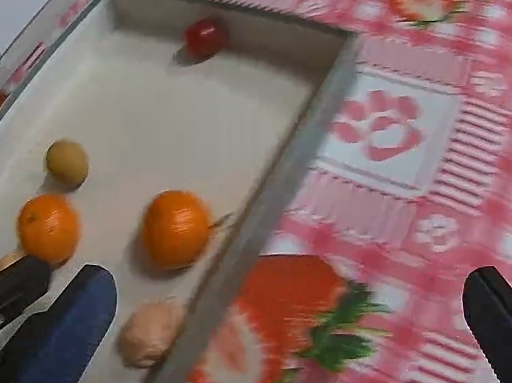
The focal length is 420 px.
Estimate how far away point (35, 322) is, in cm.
7.7
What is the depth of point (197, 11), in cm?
26.1
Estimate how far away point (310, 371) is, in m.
0.161
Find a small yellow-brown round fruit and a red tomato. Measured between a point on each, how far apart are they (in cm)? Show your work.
Small yellow-brown round fruit: at (65, 159), depth ≈ 21.8 cm
Red tomato: at (206, 37), depth ≈ 25.5 cm
Offset across the image ≈ 10.8 cm
Depth offset = 25.5 - 21.8 = 3.7 cm
Straight-line distance = sqrt(offset across the image^2 + depth offset^2) = sqrt(10.8^2 + 3.7^2) = 11.4 cm
